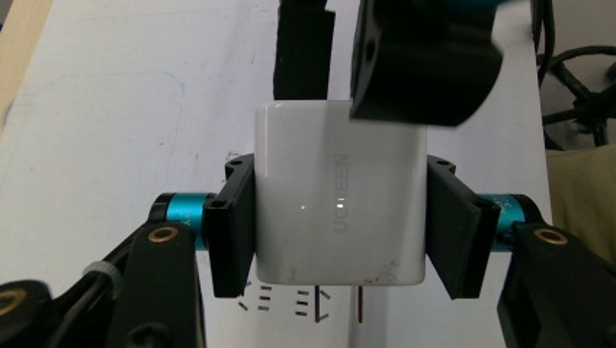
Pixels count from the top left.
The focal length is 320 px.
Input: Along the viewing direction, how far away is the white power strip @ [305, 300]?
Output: 20.0 centimetres
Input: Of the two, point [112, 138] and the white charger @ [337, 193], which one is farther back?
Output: point [112, 138]
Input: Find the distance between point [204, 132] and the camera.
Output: 29.0 centimetres
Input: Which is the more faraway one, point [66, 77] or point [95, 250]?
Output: point [66, 77]
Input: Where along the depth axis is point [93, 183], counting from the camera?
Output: 29.0 centimetres
